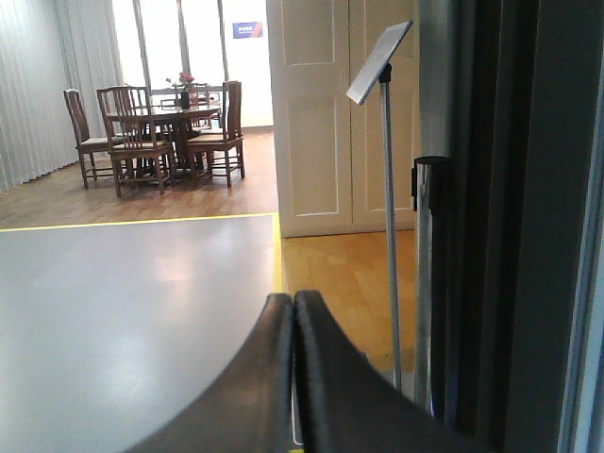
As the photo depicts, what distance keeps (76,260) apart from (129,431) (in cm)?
184.9

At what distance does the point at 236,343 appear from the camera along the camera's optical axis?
198.9 centimetres

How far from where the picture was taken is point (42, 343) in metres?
2.112

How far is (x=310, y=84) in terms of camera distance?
2.959 meters

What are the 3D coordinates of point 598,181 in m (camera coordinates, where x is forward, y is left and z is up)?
(0.269, -0.176, 0.014)

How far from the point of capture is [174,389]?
1716mm

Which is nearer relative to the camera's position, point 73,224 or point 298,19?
point 298,19

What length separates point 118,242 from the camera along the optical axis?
339.2 centimetres

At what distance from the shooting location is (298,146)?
3086 millimetres

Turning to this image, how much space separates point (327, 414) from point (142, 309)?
247.1 centimetres

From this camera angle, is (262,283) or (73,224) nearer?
(262,283)

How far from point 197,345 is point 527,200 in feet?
6.170

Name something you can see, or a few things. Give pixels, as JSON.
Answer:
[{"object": "sign stand", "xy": [386, 190]}]

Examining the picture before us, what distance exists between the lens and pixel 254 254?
9.798 ft

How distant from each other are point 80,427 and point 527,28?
5.691 ft

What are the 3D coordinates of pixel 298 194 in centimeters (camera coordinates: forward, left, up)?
(318.7, -5.5, 7.4)

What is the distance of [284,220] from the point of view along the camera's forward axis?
3.245 metres

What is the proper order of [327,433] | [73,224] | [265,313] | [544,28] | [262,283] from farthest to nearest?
[73,224]
[262,283]
[544,28]
[265,313]
[327,433]
